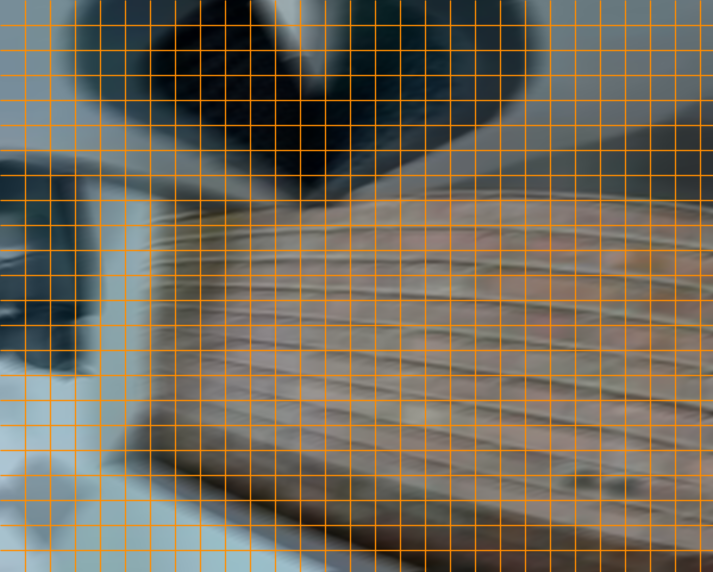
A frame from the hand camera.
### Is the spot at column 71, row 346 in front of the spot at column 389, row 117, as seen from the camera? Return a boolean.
false

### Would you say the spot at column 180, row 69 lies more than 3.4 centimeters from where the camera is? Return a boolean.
true

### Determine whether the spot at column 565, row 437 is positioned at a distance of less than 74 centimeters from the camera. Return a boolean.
true

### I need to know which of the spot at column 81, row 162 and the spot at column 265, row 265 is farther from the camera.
the spot at column 265, row 265

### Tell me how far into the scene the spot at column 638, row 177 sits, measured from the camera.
~47.3 centimeters

